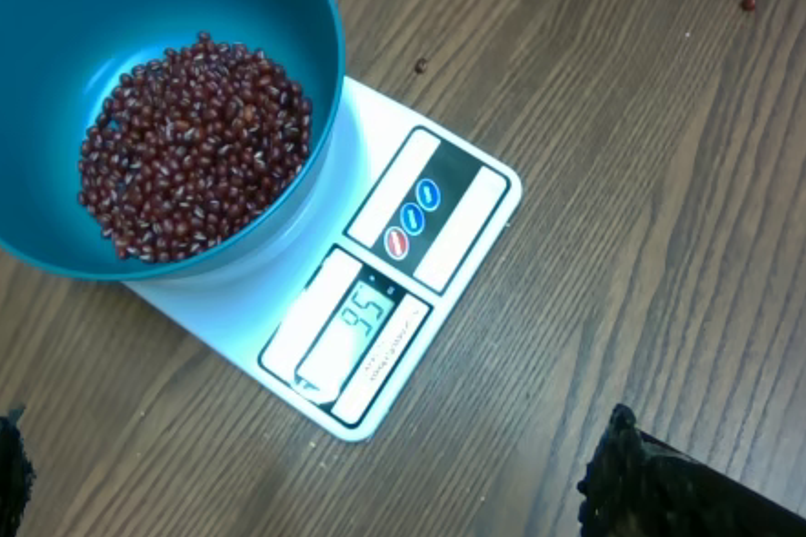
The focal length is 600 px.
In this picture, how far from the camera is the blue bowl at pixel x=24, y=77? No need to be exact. roughly 27 centimeters
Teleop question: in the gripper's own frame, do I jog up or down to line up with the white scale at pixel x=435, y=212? down
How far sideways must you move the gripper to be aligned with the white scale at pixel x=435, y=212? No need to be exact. right by 6 centimeters
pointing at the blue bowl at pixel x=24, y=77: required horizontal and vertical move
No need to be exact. left by 14 centimeters; up by 2 centimeters
